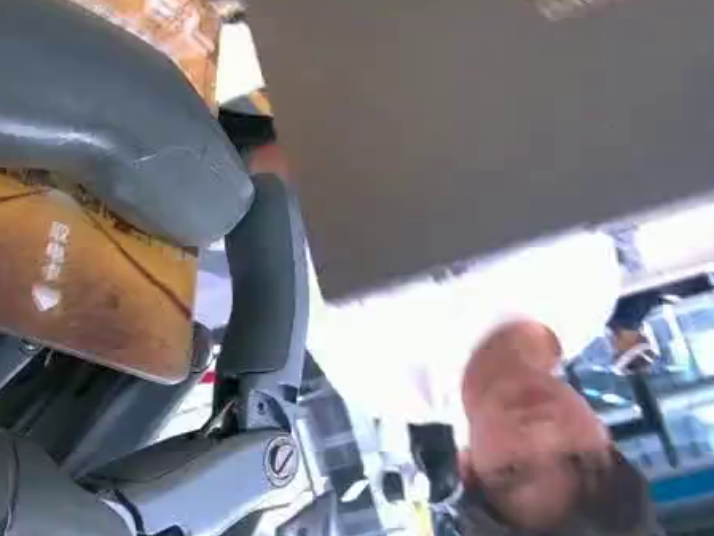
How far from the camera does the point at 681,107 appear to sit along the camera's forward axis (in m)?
0.36

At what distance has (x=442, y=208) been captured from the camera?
36.1cm

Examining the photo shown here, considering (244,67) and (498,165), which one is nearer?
(498,165)

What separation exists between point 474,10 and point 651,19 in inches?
3.37

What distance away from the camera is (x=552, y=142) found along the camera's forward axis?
365 millimetres

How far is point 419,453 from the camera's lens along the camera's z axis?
76.08 inches

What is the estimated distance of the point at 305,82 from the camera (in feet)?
1.30

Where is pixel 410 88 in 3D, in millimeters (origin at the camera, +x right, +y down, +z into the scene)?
(26, -96, 386)

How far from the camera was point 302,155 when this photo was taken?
0.38 m

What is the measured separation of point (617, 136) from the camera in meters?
0.36

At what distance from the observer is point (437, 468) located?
77.26 inches

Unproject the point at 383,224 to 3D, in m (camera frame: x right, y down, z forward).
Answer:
(0.012, -0.022, 0.363)

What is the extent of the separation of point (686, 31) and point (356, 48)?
16.2cm

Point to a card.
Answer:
(24, 257)

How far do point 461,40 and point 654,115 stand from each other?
103 mm

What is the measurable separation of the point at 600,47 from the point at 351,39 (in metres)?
0.13
